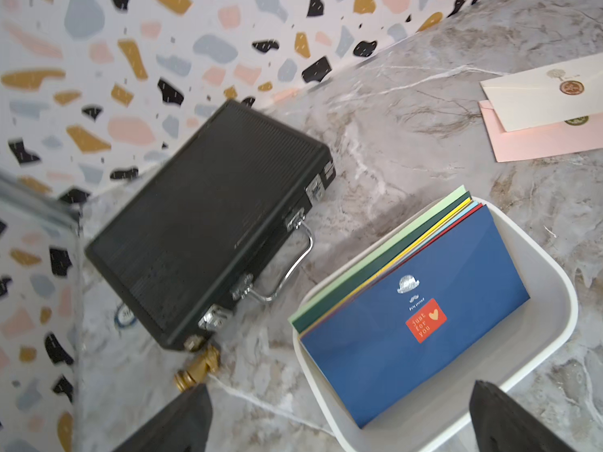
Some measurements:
Question: What distance along the pointing axis separates the jaws from the red sticker at 427,319?
[a] 15cm [b] 10cm
Answer: [a]

Question: Does reaching the red sticker at 427,319 mean moving the hand left or right?
[a] right [b] left
Answer: [a]

